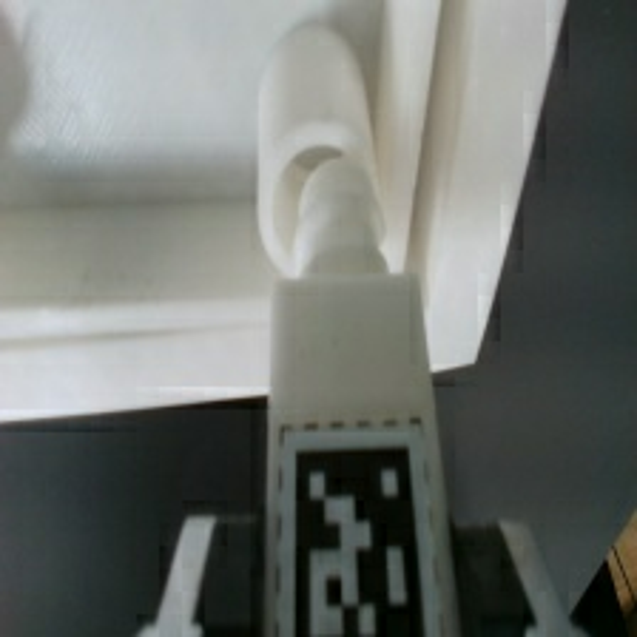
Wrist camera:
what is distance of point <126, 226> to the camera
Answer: 14.5 centimetres
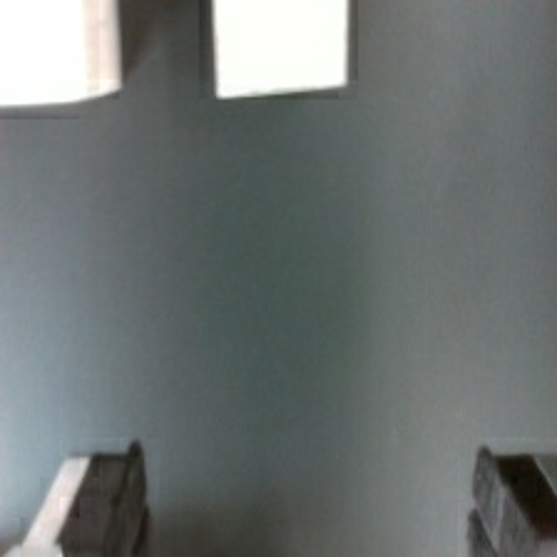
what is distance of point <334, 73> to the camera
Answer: 9.4 centimetres
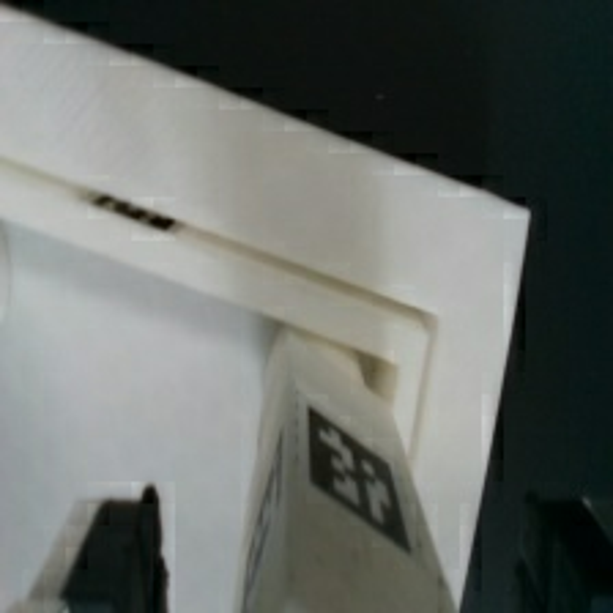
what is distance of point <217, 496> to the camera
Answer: 15.2 centimetres
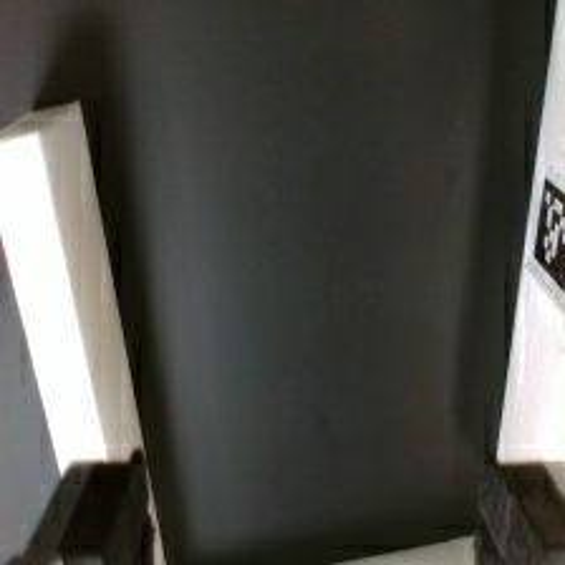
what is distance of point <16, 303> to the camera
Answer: 17.7 centimetres
